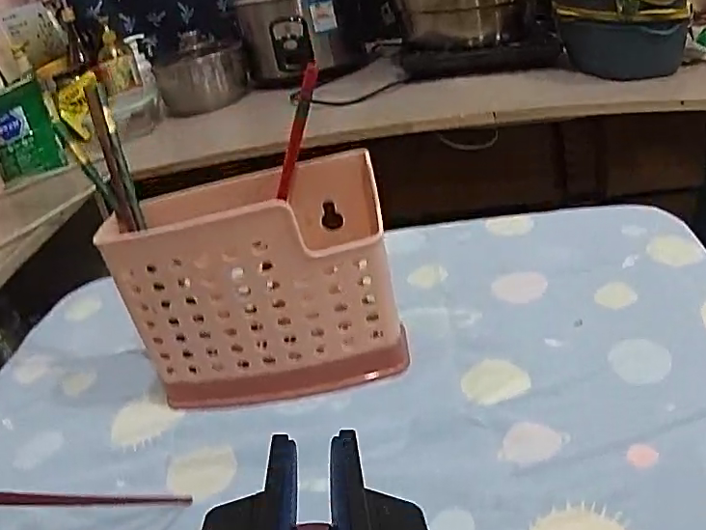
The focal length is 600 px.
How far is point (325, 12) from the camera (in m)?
1.017
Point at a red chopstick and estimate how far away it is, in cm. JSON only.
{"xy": [310, 74], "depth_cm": 36.8}
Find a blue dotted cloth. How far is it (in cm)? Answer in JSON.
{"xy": [593, 427], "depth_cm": 33.0}
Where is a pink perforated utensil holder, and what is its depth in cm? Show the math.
Location: (251, 296)
Endpoints: (132, 320), (385, 258)
Apparent span = √((385 − 132)² + (320 − 258)²) = 260 px
Actual span ≈ 18.0 cm
Distance from the camera = focal length × actual span / apparent span = 600 × 18.0 / 260 = 41.5 cm
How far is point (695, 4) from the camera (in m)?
0.947
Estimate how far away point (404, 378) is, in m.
0.411
